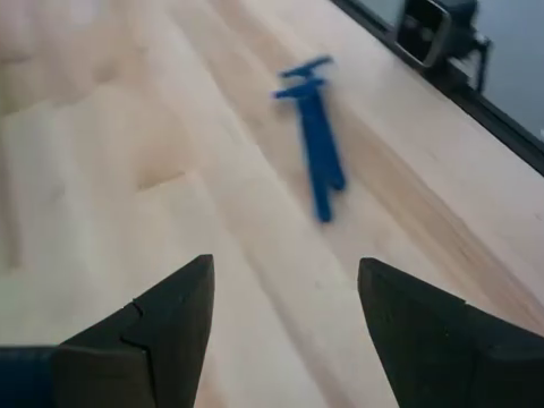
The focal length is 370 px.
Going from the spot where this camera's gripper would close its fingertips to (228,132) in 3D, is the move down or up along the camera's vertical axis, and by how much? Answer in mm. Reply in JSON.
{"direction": "up", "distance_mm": 75}

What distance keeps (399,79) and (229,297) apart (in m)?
0.215

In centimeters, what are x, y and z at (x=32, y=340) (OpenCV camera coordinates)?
(-14.0, 8.0, 20.5)

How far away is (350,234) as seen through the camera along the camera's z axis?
228 millimetres

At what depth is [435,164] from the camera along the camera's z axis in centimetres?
25.1

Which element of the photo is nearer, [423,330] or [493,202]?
[423,330]

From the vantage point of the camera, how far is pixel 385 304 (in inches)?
3.53

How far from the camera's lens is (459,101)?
0.279 metres

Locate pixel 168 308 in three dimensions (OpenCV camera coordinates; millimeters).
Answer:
(-20, 20, 70)

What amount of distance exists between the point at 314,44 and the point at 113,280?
0.255 m

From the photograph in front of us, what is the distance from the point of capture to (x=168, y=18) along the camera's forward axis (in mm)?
368

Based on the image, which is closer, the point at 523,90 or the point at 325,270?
the point at 325,270

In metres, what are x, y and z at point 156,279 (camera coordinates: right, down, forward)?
(-0.070, 0.046, 0.220)

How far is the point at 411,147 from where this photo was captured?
0.260 meters

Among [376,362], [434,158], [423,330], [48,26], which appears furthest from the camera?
[48,26]

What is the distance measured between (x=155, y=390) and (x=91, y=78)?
0.338 meters

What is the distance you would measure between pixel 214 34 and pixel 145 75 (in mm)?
78

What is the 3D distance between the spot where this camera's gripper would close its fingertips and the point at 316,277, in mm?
110

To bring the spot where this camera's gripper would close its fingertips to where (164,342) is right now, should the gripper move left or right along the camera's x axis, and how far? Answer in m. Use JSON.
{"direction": "left", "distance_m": 0.024}

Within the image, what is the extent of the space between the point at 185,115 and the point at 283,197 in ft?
0.373

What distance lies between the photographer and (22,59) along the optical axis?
1.155 ft

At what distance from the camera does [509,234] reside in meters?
0.221

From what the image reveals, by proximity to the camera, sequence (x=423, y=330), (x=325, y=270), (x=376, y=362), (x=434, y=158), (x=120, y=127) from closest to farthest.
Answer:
1. (x=423, y=330)
2. (x=376, y=362)
3. (x=325, y=270)
4. (x=434, y=158)
5. (x=120, y=127)

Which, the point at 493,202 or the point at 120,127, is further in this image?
the point at 120,127

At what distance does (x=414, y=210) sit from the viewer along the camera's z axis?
0.233 m

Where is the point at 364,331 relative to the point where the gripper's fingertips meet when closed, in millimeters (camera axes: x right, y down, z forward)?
(44, 48, 87)

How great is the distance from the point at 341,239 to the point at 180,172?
12.2 centimetres
